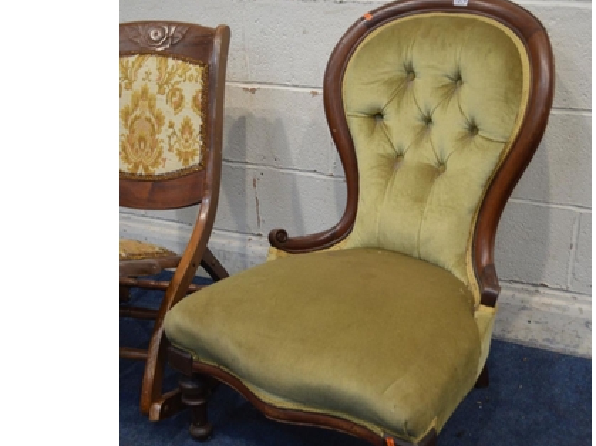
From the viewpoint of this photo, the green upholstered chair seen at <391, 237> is 173.1 cm away.
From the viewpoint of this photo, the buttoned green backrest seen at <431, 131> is 170.2 cm away.
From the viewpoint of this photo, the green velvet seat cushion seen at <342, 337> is 143.9 cm away.
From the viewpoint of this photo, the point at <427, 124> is 171.7 cm away.
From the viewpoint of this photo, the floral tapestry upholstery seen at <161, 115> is 188.6 cm away.
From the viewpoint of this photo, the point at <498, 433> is 173.4 cm away.
